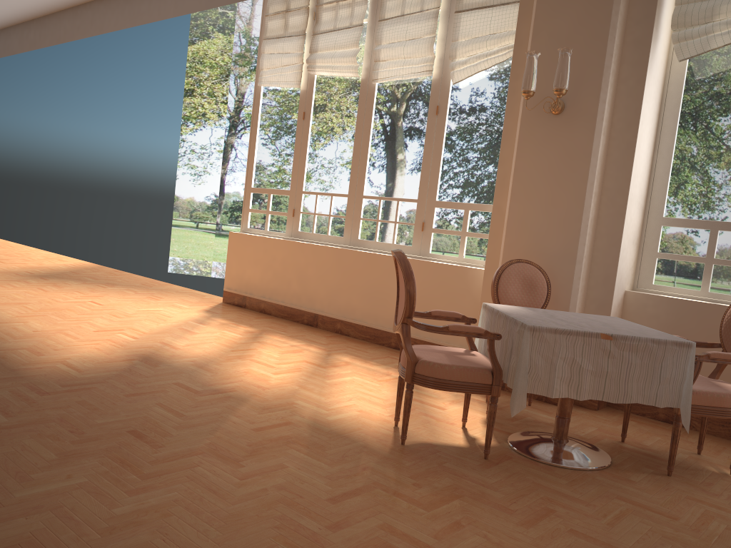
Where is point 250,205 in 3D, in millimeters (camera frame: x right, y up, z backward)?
(-1286, 855, -7063)

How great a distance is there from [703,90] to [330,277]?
11.1 feet

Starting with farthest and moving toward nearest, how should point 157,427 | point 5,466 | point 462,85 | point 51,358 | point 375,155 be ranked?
1. point 375,155
2. point 462,85
3. point 51,358
4. point 157,427
5. point 5,466

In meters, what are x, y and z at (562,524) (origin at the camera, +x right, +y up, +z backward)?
(0.74, -0.91, -2.37)

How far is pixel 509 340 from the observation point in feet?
9.80

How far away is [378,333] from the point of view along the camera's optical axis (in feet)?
18.4

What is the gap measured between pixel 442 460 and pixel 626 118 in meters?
2.55

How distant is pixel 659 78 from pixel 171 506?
3874mm

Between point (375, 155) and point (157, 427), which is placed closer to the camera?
point (157, 427)

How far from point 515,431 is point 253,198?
14.7ft

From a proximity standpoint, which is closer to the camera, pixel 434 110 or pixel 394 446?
pixel 394 446

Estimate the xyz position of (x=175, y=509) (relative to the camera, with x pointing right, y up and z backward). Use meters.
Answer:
(-0.64, -0.77, -2.14)

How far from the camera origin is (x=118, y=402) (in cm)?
319

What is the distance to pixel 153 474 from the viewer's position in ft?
7.84

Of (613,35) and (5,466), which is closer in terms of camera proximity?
(5,466)

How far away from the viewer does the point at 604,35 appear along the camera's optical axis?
3990mm

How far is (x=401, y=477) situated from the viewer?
2.64 metres

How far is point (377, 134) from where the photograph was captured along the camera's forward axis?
231 inches

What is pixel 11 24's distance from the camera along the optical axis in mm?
11777

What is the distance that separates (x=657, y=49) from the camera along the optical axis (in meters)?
4.04

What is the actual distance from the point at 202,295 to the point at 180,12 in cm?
372

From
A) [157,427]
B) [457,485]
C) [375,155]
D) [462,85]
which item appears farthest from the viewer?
[375,155]

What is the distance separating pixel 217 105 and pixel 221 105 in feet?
0.29
